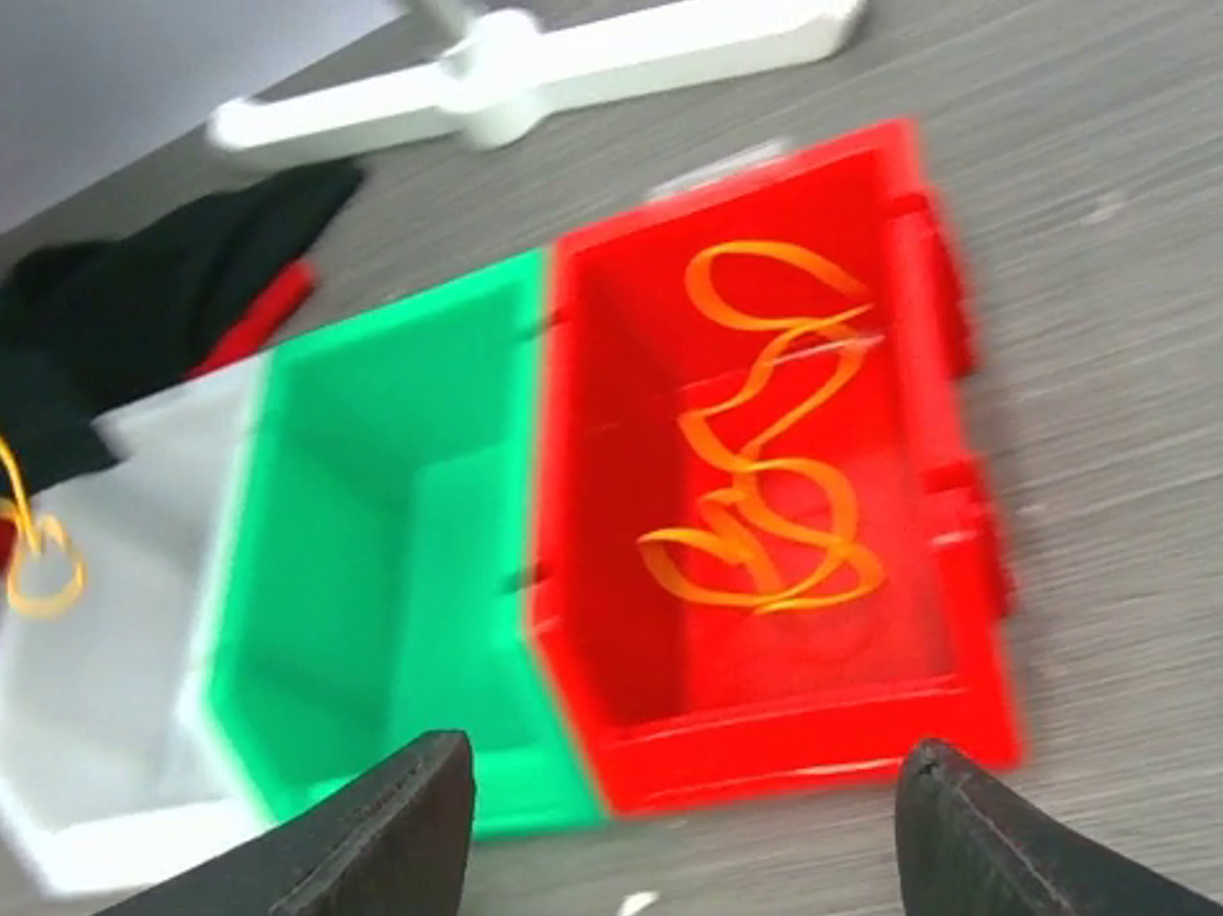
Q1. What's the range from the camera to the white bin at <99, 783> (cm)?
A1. The distance from the camera to the white bin at <99, 783> is 44 cm.

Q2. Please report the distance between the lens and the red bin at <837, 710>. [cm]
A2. Looking through the camera, the red bin at <837, 710> is about 29 cm away.

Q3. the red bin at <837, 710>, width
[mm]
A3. Edge to edge, the red bin at <837, 710> spans 119 mm.

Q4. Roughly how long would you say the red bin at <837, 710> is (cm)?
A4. From one end to the other, the red bin at <837, 710> is roughly 18 cm.

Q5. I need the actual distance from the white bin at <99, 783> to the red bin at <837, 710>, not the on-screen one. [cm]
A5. Going straight from the white bin at <99, 783> to the red bin at <837, 710> covers 31 cm.

